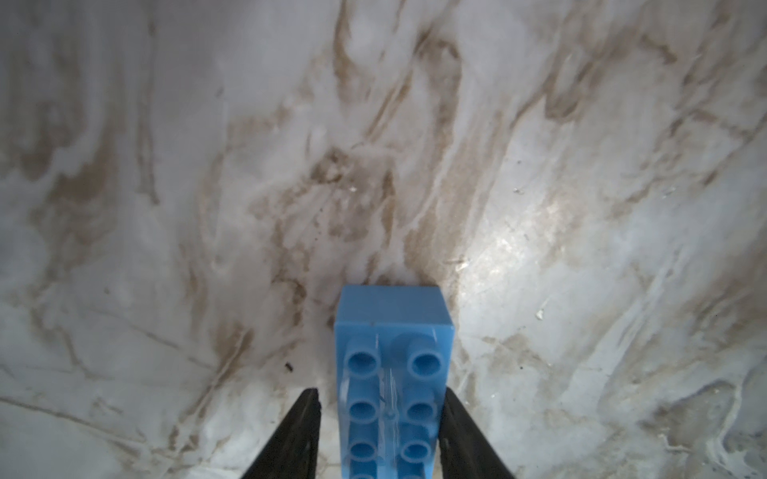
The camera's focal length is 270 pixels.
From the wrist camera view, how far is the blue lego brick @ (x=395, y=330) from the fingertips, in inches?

Roughly 1.6 in

